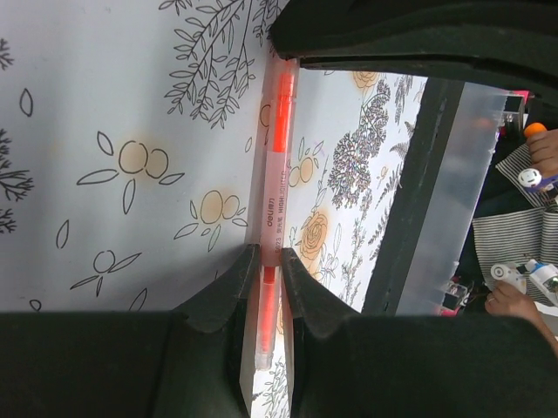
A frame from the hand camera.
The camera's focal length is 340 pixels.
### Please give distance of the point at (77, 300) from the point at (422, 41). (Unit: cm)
11.2

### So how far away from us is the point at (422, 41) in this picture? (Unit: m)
0.077

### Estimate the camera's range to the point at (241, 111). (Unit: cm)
12.5

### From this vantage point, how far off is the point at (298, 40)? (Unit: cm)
11.1

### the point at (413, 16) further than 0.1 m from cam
no

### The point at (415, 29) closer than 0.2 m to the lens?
yes

